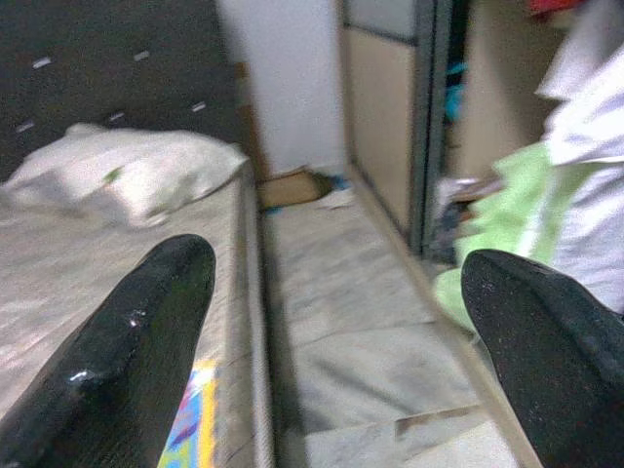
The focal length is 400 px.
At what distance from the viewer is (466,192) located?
3.414 feet

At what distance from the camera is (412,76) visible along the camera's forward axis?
103.5 centimetres

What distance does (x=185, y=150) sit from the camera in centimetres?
104.0

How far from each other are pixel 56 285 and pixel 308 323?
0.66 metres

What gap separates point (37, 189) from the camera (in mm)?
1068

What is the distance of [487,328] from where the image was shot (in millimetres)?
93

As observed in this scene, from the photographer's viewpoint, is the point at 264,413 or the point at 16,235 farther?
the point at 16,235

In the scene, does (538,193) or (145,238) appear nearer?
(538,193)

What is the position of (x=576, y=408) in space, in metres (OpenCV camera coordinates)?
(0.042, 0.028, 0.065)

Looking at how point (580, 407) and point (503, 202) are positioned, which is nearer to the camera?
point (580, 407)

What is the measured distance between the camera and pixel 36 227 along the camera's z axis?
1.01m

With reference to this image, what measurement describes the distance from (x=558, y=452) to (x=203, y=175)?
1062 mm

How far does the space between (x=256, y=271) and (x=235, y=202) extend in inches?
8.18

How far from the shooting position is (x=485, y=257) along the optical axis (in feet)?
0.31

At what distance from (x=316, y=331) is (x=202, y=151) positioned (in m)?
0.60

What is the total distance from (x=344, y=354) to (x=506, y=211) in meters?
0.57

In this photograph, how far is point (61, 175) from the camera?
3.345ft

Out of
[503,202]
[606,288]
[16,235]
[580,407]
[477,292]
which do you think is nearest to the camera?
[580,407]

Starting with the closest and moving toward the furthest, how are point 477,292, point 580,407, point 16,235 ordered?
point 580,407
point 477,292
point 16,235

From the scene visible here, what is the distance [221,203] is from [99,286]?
355 mm

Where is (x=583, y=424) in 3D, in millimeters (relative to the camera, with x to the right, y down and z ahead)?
(42, 30, 64)

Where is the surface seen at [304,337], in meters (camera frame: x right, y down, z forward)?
(-0.036, 0.298, 1.150)

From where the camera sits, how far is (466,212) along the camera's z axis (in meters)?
1.01
